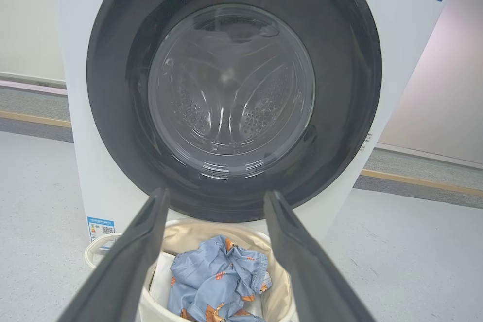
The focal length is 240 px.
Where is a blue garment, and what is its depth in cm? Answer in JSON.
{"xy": [222, 278], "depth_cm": 46.3}
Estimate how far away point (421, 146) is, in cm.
154.6
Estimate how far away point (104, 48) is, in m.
0.37
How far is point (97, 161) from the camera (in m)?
0.51
